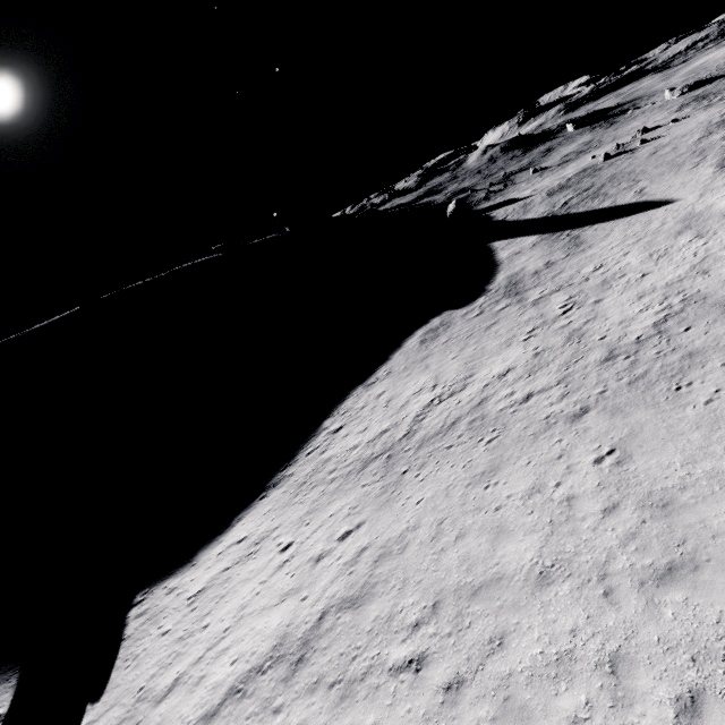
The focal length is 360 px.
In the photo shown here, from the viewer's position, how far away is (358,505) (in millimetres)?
15930

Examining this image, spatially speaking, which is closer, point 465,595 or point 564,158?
point 465,595

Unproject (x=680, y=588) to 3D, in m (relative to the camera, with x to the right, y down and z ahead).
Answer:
(6.38, 4.53, 7.27)

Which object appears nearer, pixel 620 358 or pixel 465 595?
pixel 465 595

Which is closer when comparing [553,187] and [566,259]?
[566,259]

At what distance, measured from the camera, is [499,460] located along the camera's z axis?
44.0 ft

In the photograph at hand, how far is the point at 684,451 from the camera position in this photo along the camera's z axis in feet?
32.3

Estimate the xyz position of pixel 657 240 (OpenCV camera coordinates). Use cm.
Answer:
(2001, -826, 2458)

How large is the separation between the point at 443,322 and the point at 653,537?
2416 cm

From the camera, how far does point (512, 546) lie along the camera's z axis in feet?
33.1

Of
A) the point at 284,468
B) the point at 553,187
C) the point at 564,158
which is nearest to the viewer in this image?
the point at 284,468

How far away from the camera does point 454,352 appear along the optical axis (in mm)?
24531

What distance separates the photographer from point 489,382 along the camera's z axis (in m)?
18.9

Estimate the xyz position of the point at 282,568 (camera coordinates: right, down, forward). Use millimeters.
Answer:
(-3339, 8596, 15156)

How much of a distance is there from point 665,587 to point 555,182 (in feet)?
199

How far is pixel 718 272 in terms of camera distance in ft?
56.5

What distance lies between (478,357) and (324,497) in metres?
12.1

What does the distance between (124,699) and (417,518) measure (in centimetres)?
1275

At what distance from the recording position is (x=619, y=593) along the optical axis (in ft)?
25.5

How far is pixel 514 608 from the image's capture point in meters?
8.63

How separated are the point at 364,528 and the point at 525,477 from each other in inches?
255

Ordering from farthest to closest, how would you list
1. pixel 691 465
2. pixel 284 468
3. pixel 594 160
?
pixel 594 160
pixel 284 468
pixel 691 465

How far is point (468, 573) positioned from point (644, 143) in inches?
2450
